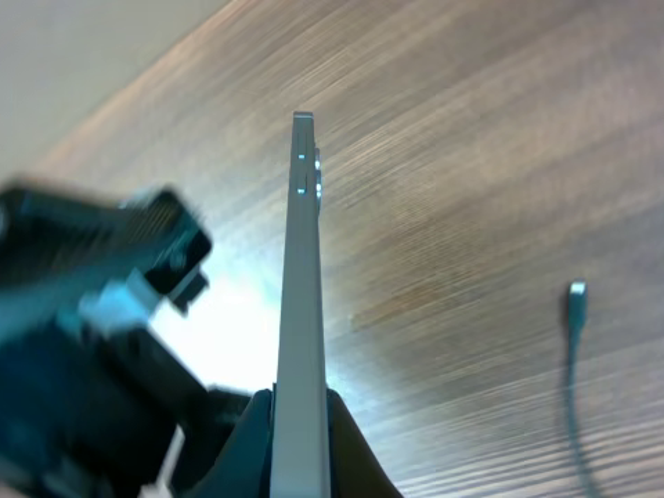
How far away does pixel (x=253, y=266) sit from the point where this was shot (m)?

approximately 0.439 m

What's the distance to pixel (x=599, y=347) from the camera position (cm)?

approximately 32.2 cm

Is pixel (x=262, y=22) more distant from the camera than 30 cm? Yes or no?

yes

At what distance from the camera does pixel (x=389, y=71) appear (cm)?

approximately 41.0 cm

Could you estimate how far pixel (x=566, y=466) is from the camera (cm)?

approximately 32.1 cm

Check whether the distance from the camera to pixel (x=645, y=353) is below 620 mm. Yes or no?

yes

